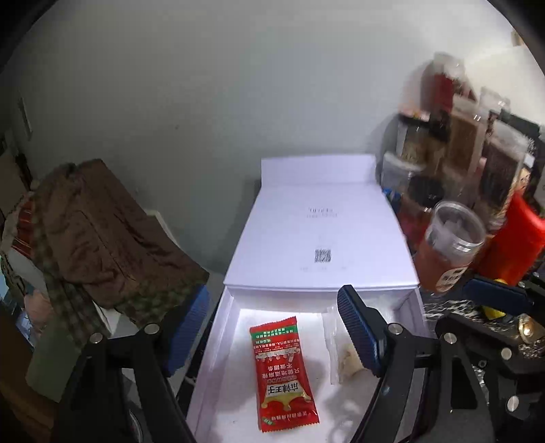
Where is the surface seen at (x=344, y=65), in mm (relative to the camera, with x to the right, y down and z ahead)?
(121, -264, 266)

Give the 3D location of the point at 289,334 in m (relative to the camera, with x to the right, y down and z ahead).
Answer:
(0.020, 0.131, 0.219)

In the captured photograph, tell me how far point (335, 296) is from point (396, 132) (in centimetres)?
31.1

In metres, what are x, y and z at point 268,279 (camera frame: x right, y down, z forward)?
(-0.004, 0.064, 0.227)

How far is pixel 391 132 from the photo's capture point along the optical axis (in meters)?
0.317

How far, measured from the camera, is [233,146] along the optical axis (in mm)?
432

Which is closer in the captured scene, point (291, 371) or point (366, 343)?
point (366, 343)

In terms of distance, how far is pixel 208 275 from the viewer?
0.664m

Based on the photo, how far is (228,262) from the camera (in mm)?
743

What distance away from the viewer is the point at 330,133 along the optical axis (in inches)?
14.15

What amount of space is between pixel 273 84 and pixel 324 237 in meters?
0.283

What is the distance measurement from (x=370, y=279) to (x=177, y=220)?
2.088 ft

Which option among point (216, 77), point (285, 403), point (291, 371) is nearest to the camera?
point (285, 403)

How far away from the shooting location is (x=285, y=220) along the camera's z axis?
0.303 m

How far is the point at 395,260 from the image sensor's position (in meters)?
0.214

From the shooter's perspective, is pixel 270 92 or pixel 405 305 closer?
pixel 405 305

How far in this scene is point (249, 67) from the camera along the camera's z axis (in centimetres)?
30.8

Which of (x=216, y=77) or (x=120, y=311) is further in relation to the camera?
(x=120, y=311)

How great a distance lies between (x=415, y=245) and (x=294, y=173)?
24.8 centimetres

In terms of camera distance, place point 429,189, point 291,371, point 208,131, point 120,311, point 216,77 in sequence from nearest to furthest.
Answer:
point 291,371 < point 429,189 < point 216,77 < point 208,131 < point 120,311

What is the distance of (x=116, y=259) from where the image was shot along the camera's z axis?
0.490 metres

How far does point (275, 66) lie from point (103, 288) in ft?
2.219

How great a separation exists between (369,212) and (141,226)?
25.71 inches
